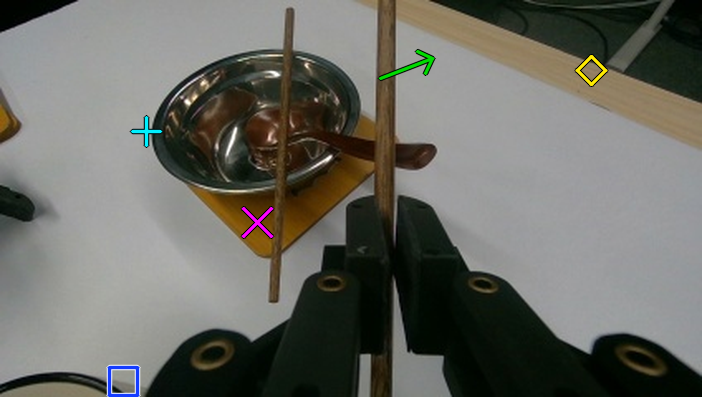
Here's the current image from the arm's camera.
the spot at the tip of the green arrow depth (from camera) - 35 centimeters
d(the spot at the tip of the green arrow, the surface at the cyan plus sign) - 27 centimeters
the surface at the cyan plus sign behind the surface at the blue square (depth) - 11 centimeters
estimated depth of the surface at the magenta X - 24 centimeters
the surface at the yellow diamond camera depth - 37 centimeters
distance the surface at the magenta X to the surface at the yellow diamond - 37 centimeters
